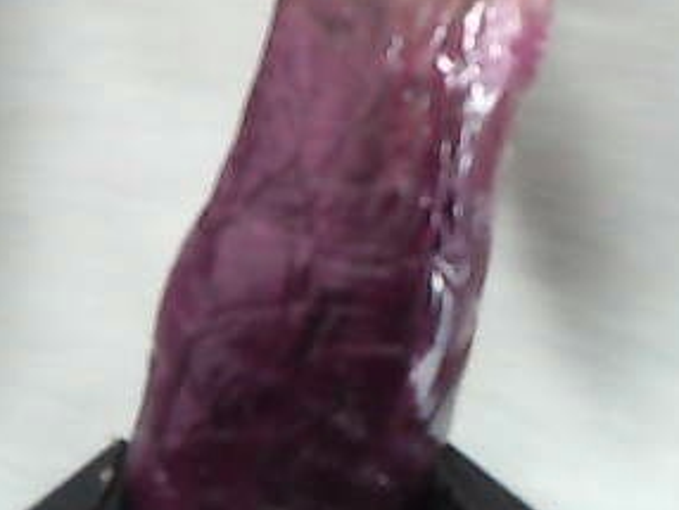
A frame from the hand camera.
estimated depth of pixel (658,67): 37 cm.
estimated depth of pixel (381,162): 10 cm.
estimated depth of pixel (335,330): 10 cm.
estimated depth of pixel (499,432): 36 cm.
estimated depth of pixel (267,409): 10 cm.
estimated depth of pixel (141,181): 29 cm.
